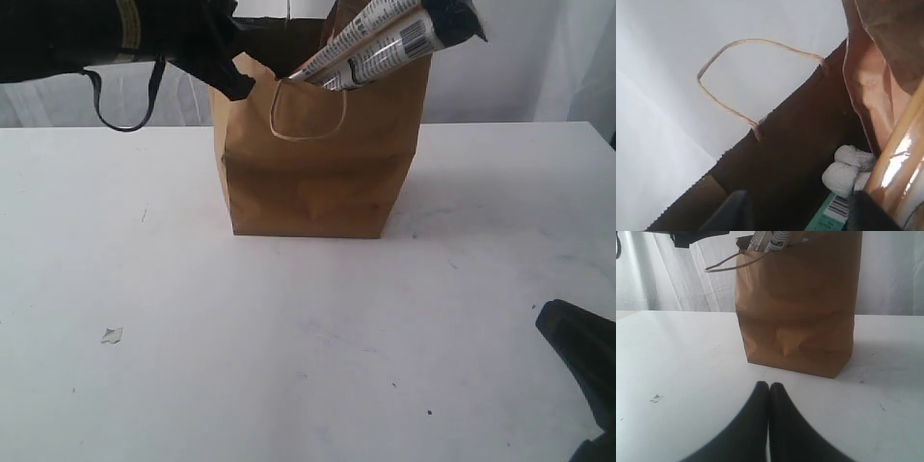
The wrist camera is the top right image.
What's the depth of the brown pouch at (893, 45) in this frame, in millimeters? 192 mm, roughly.
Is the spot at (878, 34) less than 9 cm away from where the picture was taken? No.
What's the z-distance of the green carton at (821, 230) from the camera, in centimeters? 27.5 cm, roughly.
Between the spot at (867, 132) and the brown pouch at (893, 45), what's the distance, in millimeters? Approximately 54 mm.
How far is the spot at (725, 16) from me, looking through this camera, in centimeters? About 51.2 cm.
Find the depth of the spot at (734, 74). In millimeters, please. Estimated at 539 mm.
